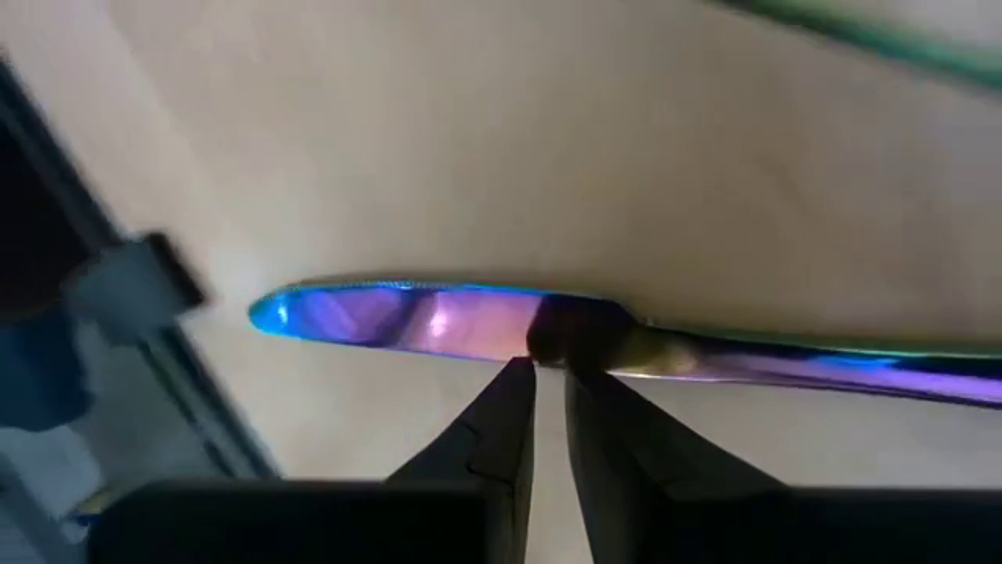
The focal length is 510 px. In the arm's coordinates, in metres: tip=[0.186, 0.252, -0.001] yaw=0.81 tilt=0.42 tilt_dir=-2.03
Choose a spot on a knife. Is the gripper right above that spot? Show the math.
Knife: at (453, 321)
Where the gripper would land: (560, 355)
Error right in the image ~ -0.025 m
Error up in the image ~ 0.005 m
Image right, in the arm's axes = (cos(yaw), sin(yaw)) = (cos(0.81), sin(0.81)) = (0.689, 0.724)
Image up, in the arm's axes = (-sin(yaw), cos(yaw)) = (-0.724, 0.689)
Move = error right * image right + error up * image up = -0.025 * (0.689, 0.724) + 0.005 * (-0.724, 0.689) = (-0.021, -0.015) m
Target = tip + move = (0.186, 0.252) + (-0.021, -0.015) = (0.165, 0.237) m
Distance to move = sqrt((-0.021)**2 + (-0.015)**2) = 0.026 m
Lined up (within 0.02 m)? 0.026 >= 0.02, so no
